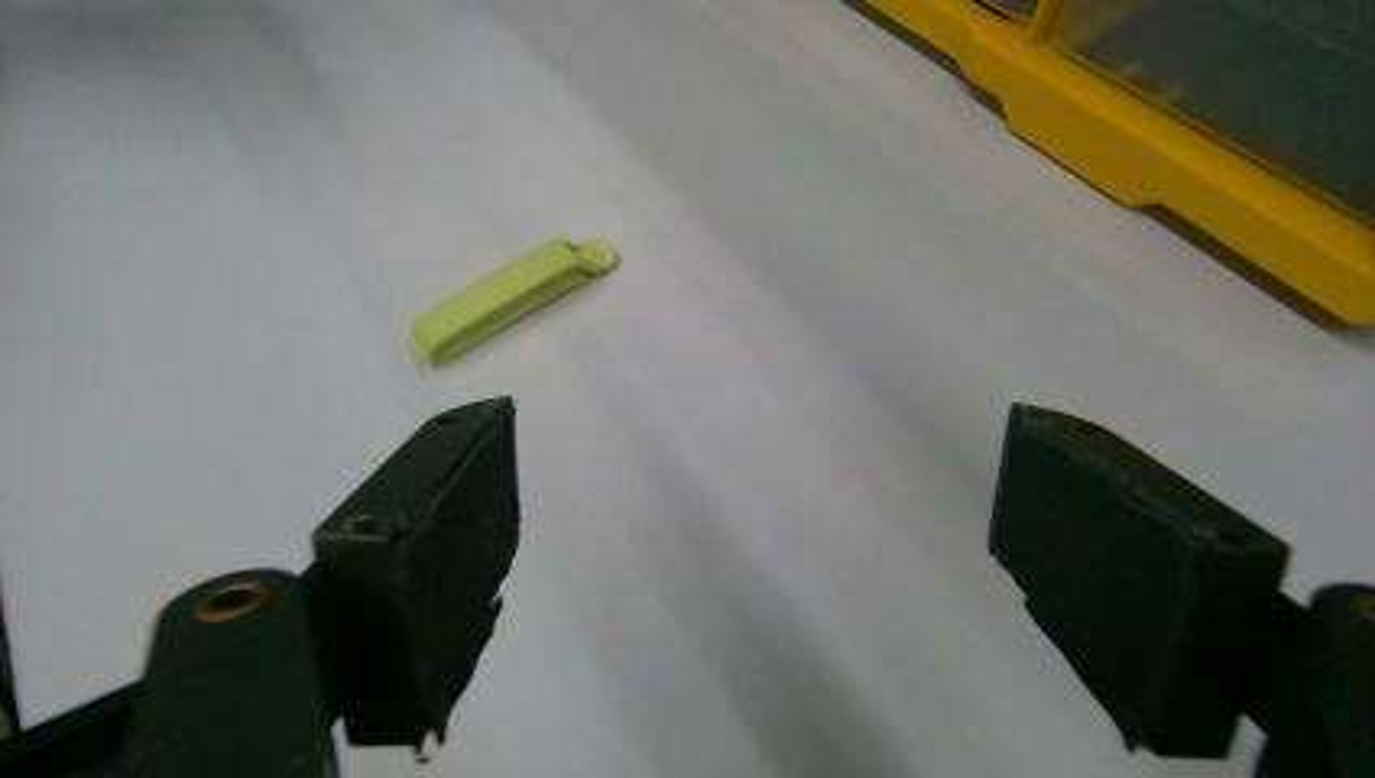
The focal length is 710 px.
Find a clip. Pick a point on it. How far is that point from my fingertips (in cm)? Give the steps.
Where the fingertips would meet: at (742, 430), depth ≈ 11.2 cm
Clip: at (507, 296), depth ≈ 20.9 cm
Forward = object depth - fingertip depth = 20.9 - 11.2 = 9.7 cm
Right of the fingertips ≈ -6.2 cm
Down from the fingertips ≈ -3.4 cm
Distance = sqrt(forward^2 + right^2 + down^2) = sqrt(9.7^2 + (-6.2)^2 + (-3.4)^2) = 12.0 cm
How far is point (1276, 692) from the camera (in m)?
0.065
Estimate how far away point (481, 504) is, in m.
0.086
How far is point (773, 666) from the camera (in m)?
0.158
